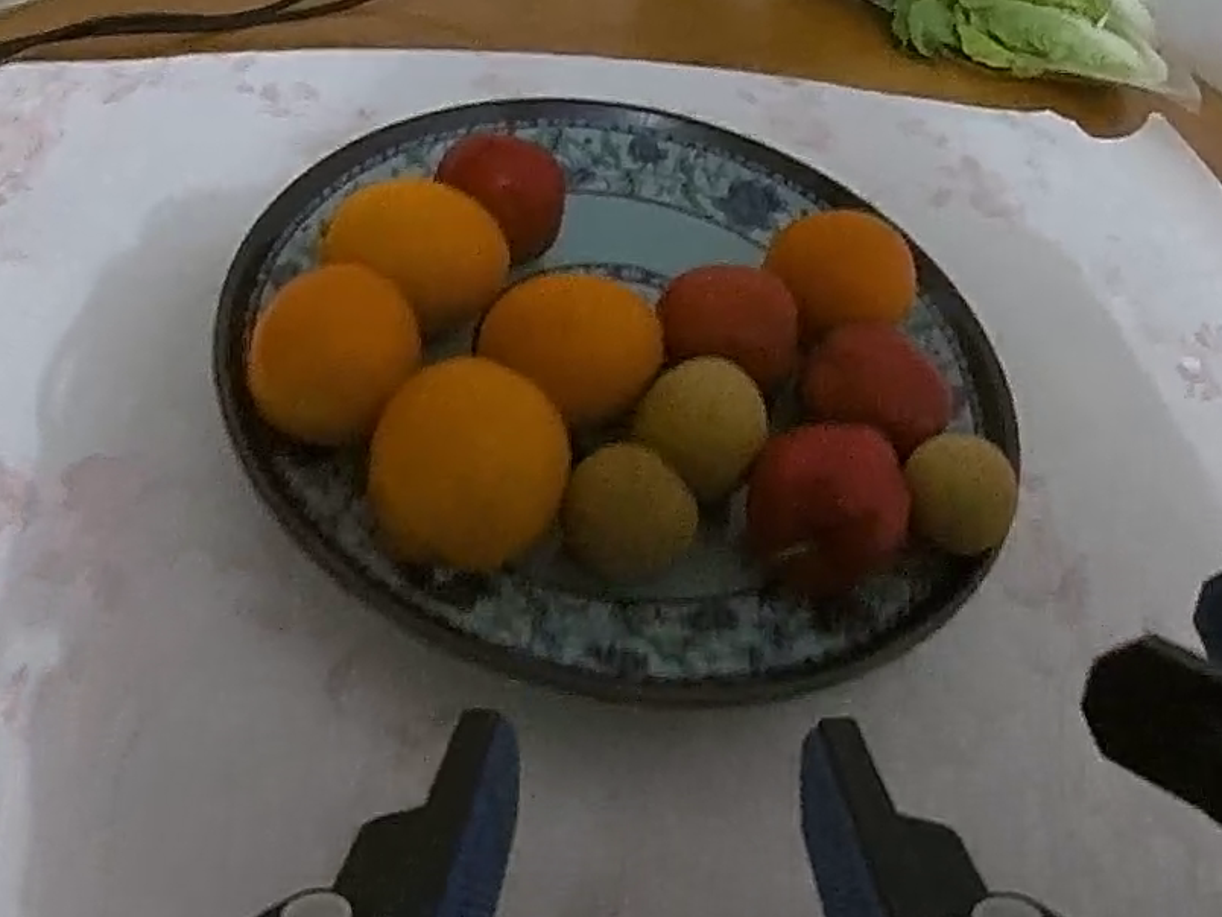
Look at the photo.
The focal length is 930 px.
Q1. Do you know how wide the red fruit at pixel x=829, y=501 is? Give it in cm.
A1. Probably around 2.8 cm.

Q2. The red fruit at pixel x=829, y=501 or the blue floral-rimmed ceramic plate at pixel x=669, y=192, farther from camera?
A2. The blue floral-rimmed ceramic plate is further away.

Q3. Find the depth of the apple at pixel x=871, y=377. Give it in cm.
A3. Its depth is about 17.8 cm.

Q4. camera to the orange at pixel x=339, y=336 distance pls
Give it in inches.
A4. 5.9 in or so.

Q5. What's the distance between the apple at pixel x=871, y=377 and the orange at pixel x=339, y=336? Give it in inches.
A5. 3.9 in

